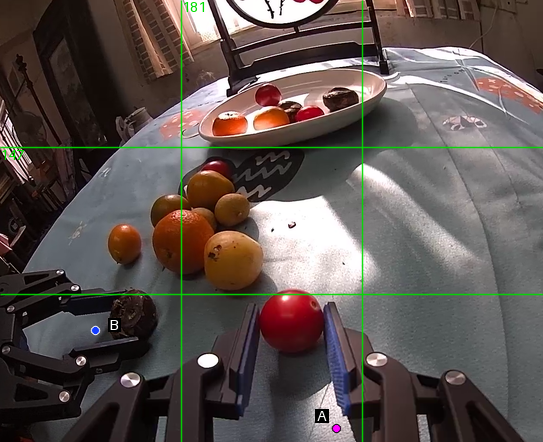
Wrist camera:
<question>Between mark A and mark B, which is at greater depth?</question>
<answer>It would be mark B.</answer>
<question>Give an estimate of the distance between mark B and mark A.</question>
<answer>approx 20.4 cm</answer>
